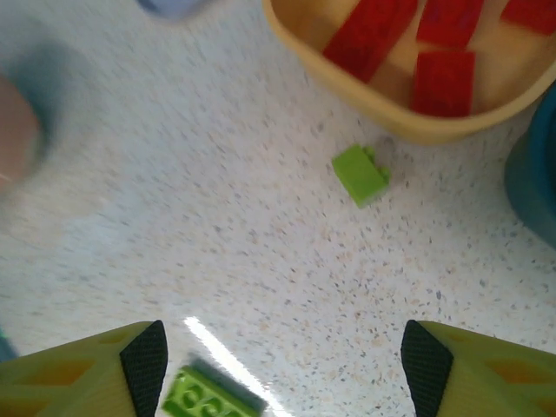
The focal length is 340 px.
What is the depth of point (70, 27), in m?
0.309
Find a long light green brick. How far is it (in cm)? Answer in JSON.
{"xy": [203, 398], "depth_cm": 22.9}
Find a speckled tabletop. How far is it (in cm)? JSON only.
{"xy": [218, 216], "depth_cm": 25.3}
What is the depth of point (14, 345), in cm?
28.3
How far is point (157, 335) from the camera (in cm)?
8.7
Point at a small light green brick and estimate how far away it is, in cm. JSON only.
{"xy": [360, 175], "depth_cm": 20.0}
